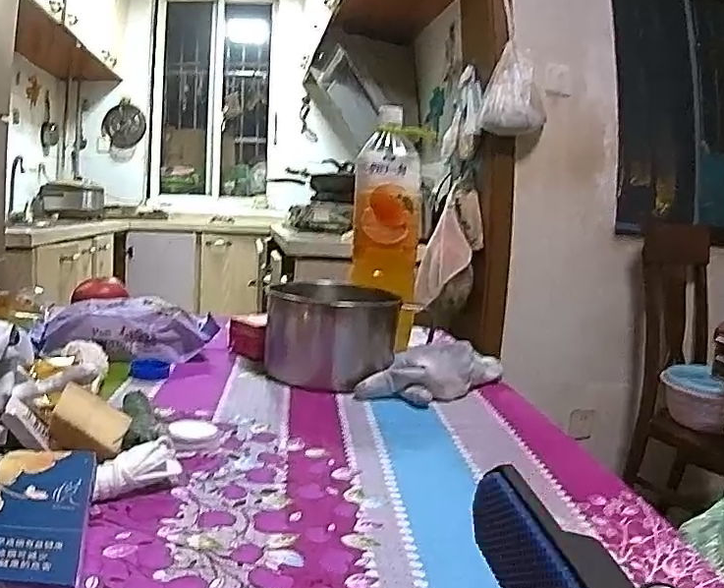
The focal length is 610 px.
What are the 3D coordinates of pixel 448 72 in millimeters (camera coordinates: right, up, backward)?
(330, 773, -2034)

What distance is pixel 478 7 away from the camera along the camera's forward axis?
1.654m

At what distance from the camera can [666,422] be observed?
61.96 inches

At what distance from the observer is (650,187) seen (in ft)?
5.902

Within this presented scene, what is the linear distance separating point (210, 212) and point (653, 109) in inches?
102.32

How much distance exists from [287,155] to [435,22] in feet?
5.617

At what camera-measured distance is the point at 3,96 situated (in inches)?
46.42

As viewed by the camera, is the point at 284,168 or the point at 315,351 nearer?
the point at 315,351

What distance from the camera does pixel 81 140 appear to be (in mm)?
3320

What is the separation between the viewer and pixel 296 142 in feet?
12.040

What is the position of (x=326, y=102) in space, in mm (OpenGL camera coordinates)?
(-171, 1062, -3260)

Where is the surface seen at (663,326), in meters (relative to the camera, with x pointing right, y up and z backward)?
(0.932, -0.095, -1.683)

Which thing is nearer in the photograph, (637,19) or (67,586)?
(67,586)

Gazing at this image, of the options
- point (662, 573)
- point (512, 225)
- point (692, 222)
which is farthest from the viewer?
point (692, 222)

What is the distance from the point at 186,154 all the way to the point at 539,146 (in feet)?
8.538

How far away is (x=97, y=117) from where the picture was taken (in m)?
3.329

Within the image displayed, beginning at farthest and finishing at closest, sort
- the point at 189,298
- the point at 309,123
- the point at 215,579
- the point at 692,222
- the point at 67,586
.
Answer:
the point at 309,123
the point at 189,298
the point at 692,222
the point at 215,579
the point at 67,586

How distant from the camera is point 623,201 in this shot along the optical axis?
174.6 centimetres

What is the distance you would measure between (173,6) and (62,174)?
4.297ft

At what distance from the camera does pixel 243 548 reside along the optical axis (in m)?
0.266

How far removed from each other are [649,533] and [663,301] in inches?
60.88

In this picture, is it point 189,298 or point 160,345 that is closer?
point 160,345

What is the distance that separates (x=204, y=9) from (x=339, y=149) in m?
1.275
